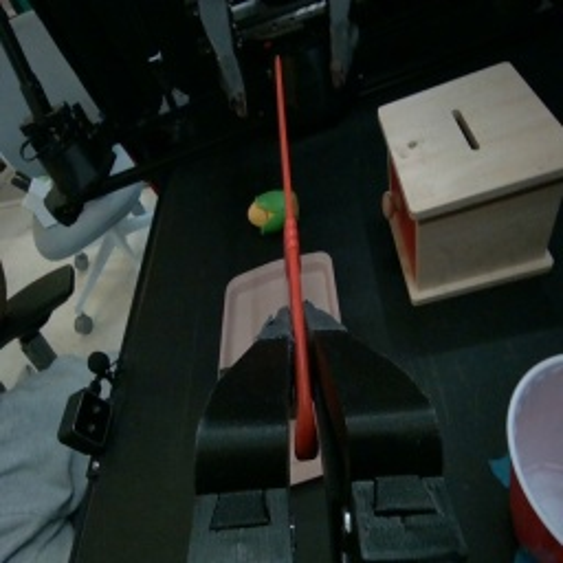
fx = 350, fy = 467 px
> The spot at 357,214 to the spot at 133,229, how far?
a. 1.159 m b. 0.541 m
a. 1.159 m
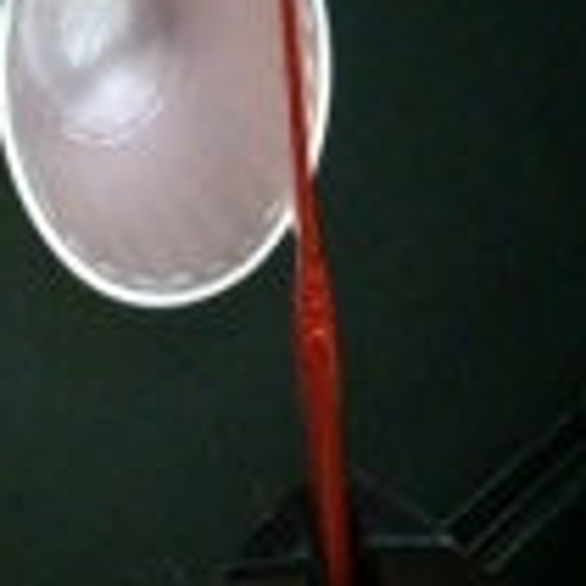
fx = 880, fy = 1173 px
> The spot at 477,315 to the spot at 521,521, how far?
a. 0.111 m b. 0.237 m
a. 0.111 m
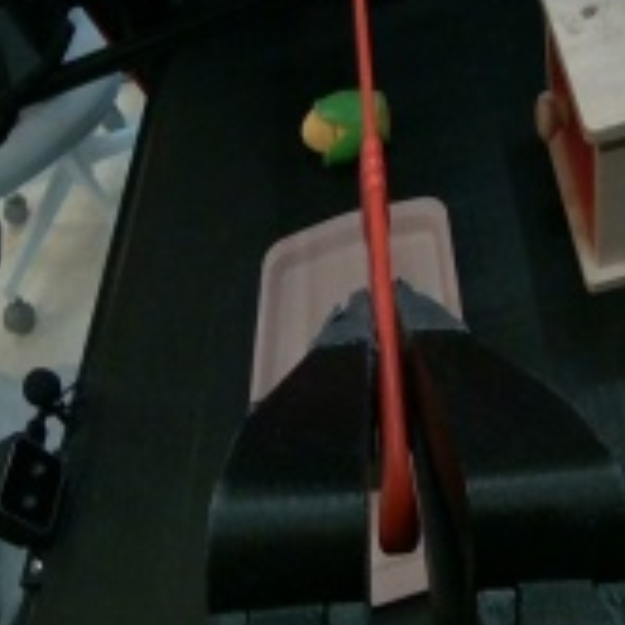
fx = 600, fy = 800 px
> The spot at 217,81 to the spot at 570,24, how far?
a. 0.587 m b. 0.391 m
b. 0.391 m
